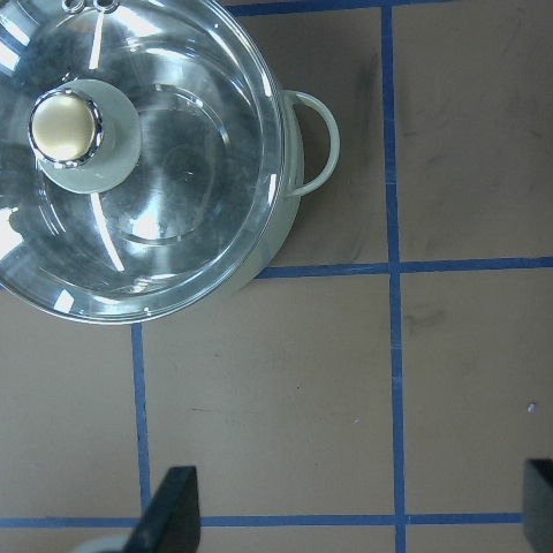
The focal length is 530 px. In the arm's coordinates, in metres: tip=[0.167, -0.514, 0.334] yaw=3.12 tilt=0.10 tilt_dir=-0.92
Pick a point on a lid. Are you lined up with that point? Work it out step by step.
Lid: at (115, 144)
Going straight down, the gripper lands at: (354, 333)
Offset right in the image ≈ -0.141 m
Offset up in the image ≈ 0.138 m
Image right, in the arm's axes = (cos(yaw), sin(yaw)) = (cos(3.12), sin(3.12)) = (-1.000, 0.022)
Image up, in the arm's axes = (-sin(yaw), cos(yaw)) = (-0.022, -1.000)
Move = offset right × image right + offset up × image up = -0.141 × (-1.000, 0.022) + 0.138 × (-0.022, -1.000) = (0.138, -0.141) m
Target = tip + move = (0.167, -0.514) + (0.138, -0.141) = (0.305, -0.655) m
Length of the move = √(0.138² + (-0.141)²) = 0.197 m
Lined up (within 0.02 m)? 0.197 ≥ 0.02, so no
